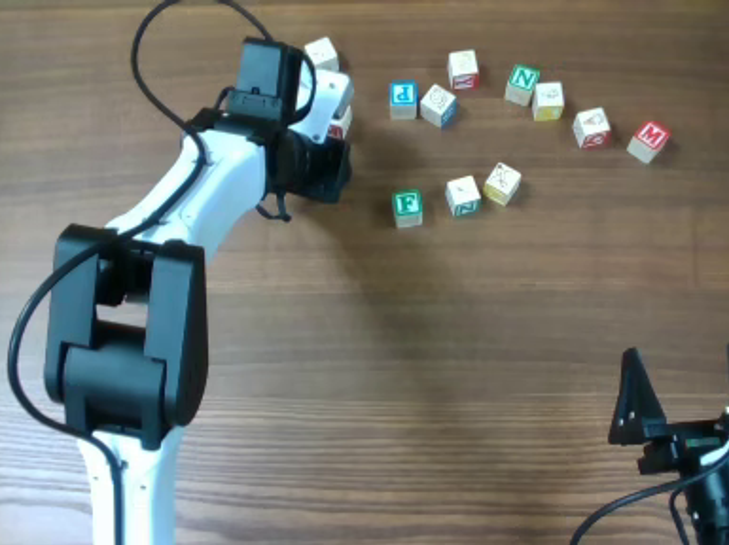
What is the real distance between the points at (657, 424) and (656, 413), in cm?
1.0
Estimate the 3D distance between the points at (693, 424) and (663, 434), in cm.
2.4
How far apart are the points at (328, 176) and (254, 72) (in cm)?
14.9
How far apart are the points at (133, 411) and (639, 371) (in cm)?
39.9
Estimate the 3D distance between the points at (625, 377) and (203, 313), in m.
0.361
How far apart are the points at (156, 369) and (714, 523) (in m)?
0.436
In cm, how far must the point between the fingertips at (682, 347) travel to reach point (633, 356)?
5.3
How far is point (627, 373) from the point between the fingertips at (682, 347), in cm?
5.7
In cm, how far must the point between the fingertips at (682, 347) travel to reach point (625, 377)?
5.9
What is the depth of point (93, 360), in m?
0.560
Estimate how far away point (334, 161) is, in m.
0.880
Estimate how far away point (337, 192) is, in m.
0.885
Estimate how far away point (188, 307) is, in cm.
54.3
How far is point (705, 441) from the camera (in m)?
0.674
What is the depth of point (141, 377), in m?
0.557
